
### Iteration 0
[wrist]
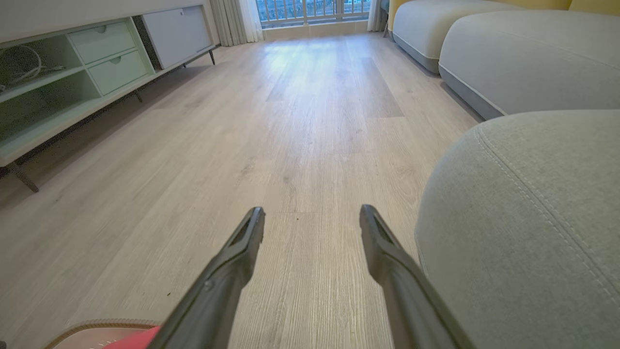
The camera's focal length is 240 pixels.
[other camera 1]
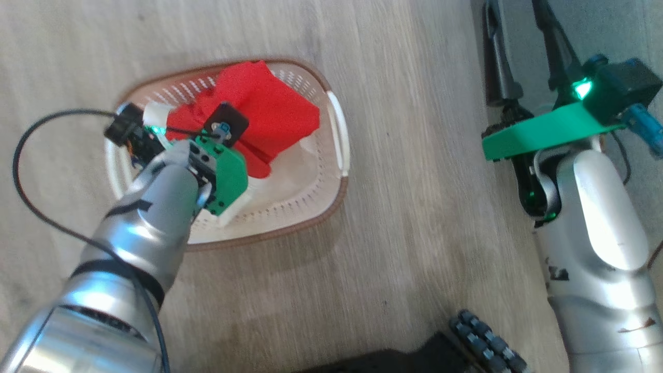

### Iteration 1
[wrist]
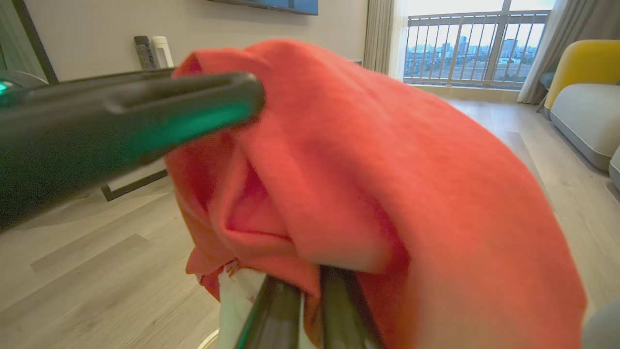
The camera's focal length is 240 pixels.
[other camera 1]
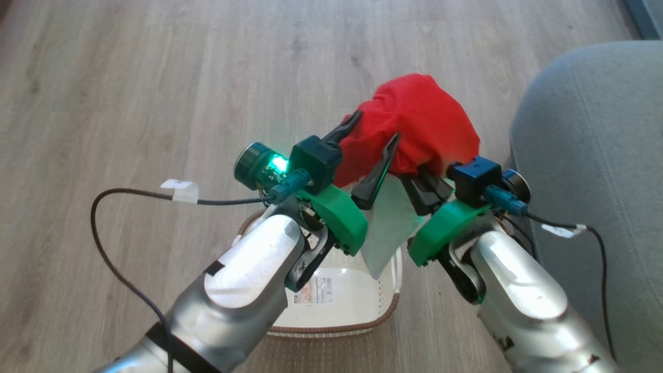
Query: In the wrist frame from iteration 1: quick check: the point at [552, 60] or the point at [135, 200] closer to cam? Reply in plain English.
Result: Between the point at [135, 200] and the point at [552, 60], the nearer to the camera turns out to be the point at [135, 200].
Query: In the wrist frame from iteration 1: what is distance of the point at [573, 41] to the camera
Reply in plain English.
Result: The z-distance from the camera to the point at [573, 41] is 8 ft.
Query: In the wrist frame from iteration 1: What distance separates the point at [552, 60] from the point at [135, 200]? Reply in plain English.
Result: The Euclidean distance from the point at [552, 60] to the point at [135, 200] measures 14 ft.
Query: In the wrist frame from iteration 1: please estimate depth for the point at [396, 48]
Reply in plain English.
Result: Looking through the camera, the point at [396, 48] is about 11 ft away.
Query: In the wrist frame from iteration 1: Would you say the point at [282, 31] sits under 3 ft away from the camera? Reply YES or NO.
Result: NO
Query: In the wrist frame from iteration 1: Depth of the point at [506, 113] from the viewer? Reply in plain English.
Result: From the lens, the point at [506, 113] is about 8 ft away.
